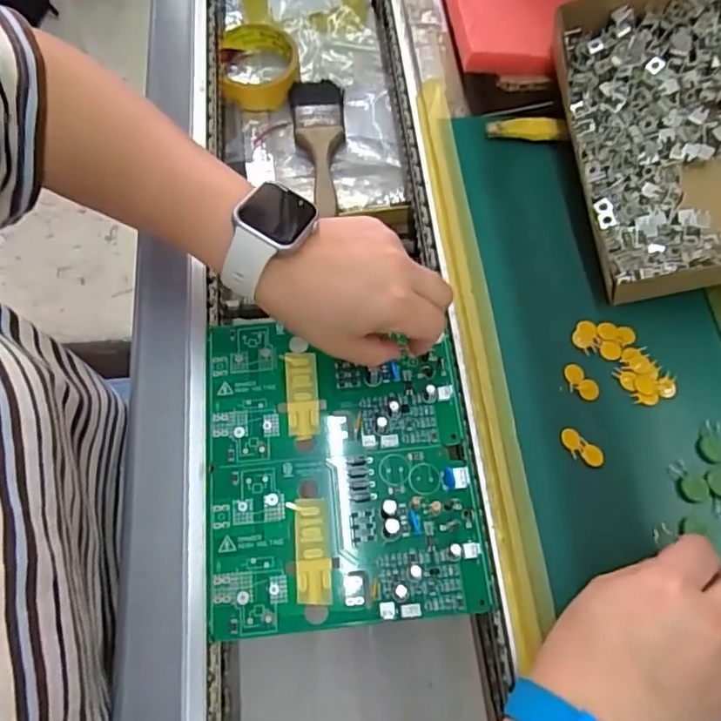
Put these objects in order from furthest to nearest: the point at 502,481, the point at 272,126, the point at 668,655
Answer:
the point at 272,126 → the point at 502,481 → the point at 668,655

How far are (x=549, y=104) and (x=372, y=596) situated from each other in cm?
38.5

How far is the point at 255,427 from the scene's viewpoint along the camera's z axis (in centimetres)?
38.0

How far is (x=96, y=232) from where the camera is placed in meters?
0.690

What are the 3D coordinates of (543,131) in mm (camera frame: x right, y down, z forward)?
(140, -175, 458)

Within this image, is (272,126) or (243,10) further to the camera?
(243,10)

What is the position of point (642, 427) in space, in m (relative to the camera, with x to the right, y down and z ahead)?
(0.176, 0.042, 0.374)

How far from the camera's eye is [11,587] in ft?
0.795

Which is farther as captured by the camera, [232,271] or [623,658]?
[232,271]

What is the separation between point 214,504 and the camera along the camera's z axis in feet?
1.179

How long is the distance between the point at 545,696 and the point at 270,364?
9.54 inches

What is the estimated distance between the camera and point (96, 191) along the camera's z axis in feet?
1.133

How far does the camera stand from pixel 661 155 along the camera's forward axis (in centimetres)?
41.3

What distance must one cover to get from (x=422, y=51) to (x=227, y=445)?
13.99 inches

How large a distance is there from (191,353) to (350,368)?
4.18 inches

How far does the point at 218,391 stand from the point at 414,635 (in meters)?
0.220

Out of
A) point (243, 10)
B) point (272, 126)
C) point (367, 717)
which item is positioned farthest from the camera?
point (243, 10)

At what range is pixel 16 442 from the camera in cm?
26.1

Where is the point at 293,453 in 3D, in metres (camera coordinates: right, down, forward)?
(-0.042, 0.058, 0.374)

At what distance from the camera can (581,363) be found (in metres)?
0.392

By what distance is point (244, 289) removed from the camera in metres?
0.320

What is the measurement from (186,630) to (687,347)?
35.8 centimetres

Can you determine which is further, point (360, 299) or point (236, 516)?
point (236, 516)
